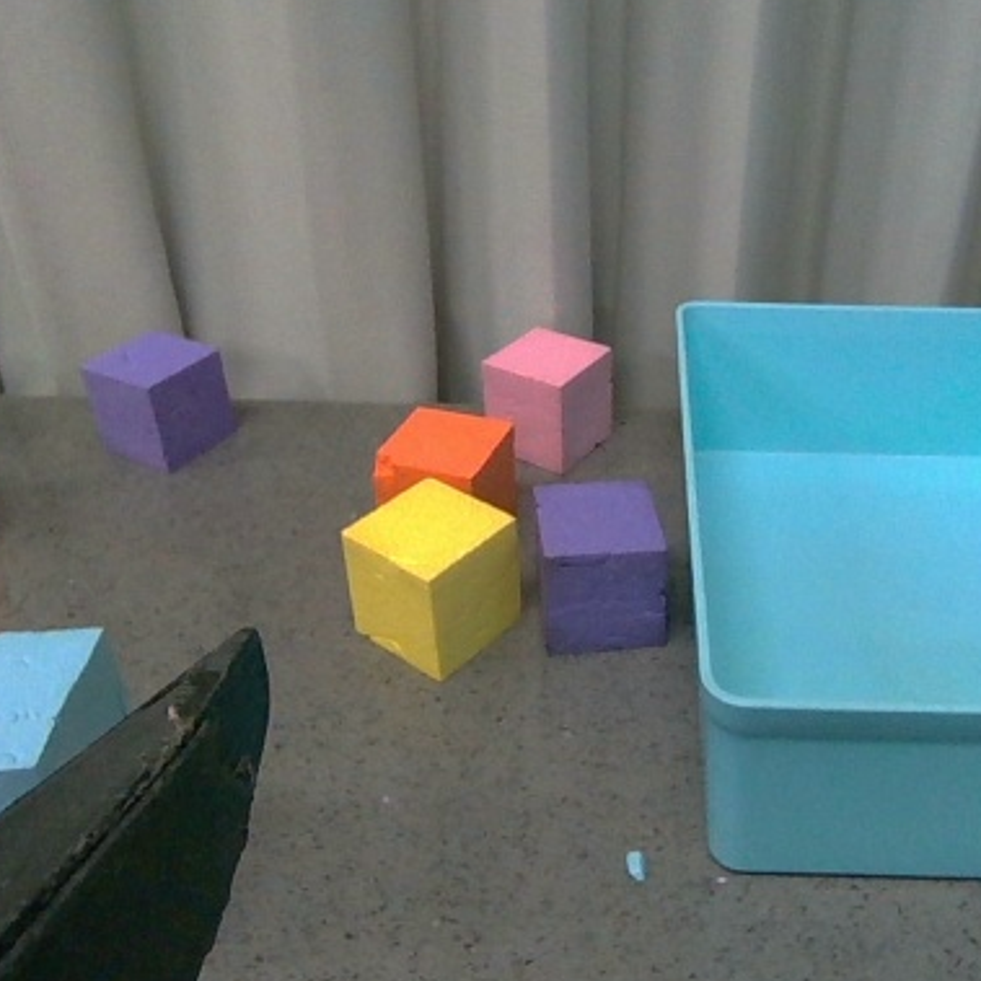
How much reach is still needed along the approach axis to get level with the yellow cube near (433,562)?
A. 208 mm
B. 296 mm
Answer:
B.
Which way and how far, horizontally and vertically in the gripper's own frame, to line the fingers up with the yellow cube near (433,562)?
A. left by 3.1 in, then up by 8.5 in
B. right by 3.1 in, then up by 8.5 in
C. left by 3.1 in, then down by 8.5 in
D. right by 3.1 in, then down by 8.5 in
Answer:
C.
